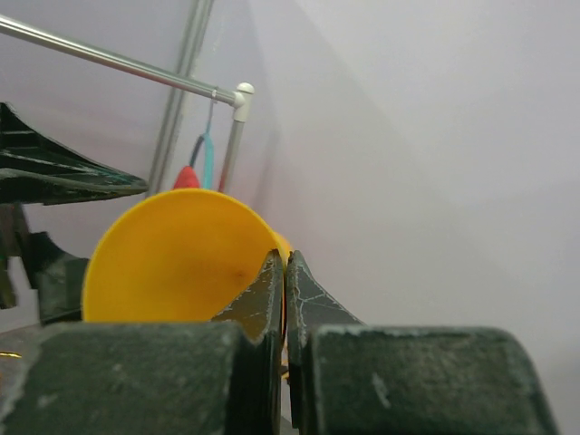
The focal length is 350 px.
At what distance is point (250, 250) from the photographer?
0.180 meters

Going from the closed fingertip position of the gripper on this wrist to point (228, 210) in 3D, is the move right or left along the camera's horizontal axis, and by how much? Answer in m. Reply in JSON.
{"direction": "left", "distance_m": 0.026}

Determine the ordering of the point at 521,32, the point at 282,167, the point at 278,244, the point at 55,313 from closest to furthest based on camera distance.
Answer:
the point at 278,244 < the point at 55,313 < the point at 521,32 < the point at 282,167

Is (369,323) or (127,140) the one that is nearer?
(369,323)

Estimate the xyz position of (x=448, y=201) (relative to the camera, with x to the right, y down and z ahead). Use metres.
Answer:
(0.241, -0.026, 0.537)

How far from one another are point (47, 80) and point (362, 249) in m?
0.630

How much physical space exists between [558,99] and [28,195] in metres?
0.584

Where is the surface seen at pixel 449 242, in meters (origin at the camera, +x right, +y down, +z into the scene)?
(0.245, 0.036, 0.540)

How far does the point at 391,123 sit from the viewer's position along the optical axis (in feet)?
1.895

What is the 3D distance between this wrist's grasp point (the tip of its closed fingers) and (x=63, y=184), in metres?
0.138

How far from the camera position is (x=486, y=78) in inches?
19.77

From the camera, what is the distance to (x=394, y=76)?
0.572 m

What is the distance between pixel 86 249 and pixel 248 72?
0.541 m

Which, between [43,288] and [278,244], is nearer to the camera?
[278,244]

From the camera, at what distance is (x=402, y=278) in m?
0.579

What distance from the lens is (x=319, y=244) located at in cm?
65.6

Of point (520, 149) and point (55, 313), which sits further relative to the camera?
point (520, 149)

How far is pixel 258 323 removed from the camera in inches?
2.94

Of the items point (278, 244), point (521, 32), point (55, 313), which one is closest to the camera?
point (278, 244)

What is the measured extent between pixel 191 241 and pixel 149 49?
0.743 metres

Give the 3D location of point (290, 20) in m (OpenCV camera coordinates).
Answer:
(0.001, -0.383, 0.679)

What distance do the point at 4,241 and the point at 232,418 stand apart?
0.232m

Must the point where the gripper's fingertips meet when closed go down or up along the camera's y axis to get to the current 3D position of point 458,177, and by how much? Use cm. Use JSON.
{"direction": "up", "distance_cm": 7.9}

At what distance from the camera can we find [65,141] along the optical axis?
683 millimetres

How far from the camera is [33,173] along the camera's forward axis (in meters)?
0.189

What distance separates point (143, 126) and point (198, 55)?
0.684ft

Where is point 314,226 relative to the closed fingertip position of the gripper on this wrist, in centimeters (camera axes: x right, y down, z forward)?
(4.9, -0.3, 51.2)
